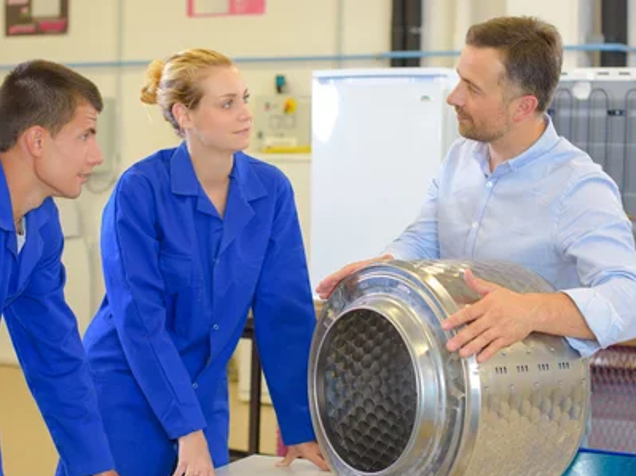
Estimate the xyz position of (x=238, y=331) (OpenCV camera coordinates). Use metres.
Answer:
(-0.16, 0.19, 2.48)

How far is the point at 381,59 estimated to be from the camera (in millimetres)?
6316

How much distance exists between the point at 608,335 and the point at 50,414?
986 millimetres

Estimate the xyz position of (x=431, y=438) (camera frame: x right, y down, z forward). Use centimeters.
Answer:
(17, 30, 182)

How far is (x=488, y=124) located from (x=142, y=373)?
791 mm

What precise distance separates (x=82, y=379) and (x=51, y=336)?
0.10m

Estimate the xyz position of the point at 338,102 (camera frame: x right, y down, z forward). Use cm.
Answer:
(8, -52, 471)

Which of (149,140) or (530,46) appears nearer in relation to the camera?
(530,46)

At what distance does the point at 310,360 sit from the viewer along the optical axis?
2091 millimetres

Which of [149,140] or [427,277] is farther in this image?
[149,140]

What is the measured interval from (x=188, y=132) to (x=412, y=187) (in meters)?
2.26

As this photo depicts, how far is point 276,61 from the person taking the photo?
6.65 m

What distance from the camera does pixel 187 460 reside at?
2.19m

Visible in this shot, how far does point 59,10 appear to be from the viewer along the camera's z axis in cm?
736

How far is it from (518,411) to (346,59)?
4.75 metres

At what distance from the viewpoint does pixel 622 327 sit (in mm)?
1951

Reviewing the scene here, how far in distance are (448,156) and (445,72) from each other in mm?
2239

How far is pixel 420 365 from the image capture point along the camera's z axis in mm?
1826

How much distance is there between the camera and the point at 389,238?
4.64 m

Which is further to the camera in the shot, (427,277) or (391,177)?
(391,177)

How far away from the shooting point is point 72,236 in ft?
23.8

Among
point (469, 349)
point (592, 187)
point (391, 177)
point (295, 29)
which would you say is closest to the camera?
point (469, 349)

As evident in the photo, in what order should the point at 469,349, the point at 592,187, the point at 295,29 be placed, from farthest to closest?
the point at 295,29
the point at 592,187
the point at 469,349
